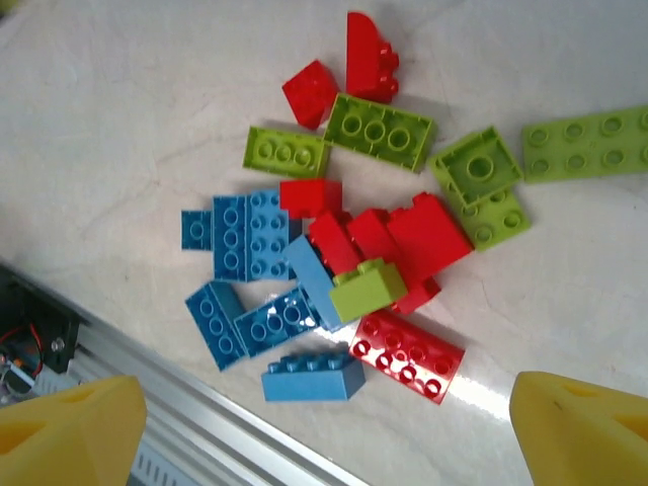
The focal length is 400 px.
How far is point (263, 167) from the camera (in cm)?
29.3
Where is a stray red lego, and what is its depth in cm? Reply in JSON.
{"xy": [419, 359], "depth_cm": 23.3}
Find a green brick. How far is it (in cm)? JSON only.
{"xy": [377, 131], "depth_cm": 24.6}
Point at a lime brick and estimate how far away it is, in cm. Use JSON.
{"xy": [298, 156], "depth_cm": 27.8}
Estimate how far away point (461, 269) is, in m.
0.242
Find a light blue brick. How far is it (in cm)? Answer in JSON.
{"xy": [329, 375], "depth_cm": 25.1}
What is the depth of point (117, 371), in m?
0.391
